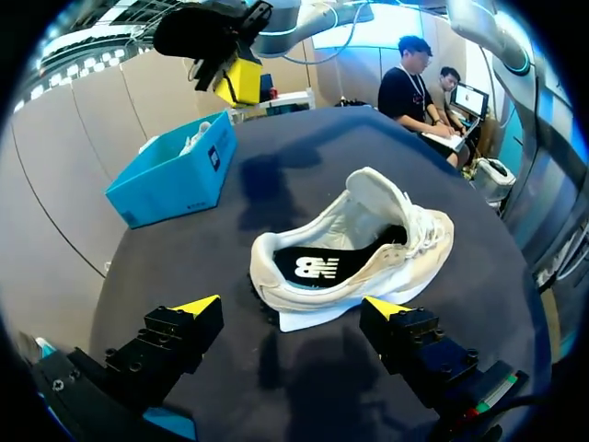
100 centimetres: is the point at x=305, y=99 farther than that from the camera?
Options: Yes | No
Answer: Yes
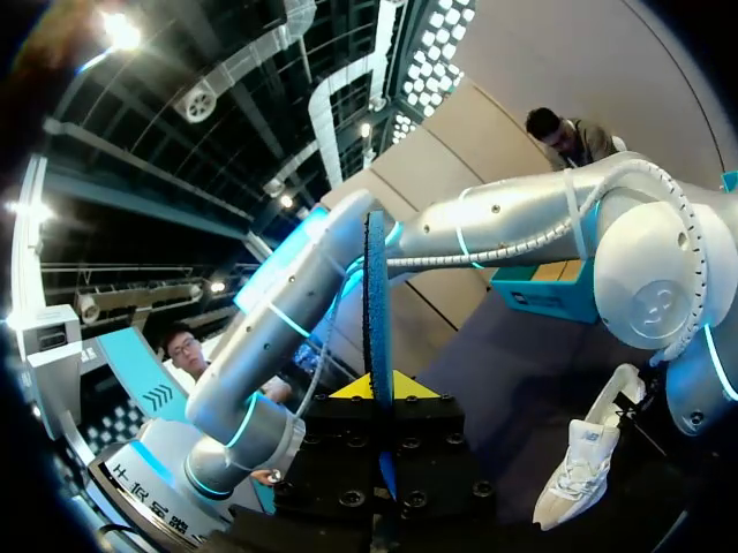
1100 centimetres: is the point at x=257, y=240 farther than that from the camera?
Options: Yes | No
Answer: No
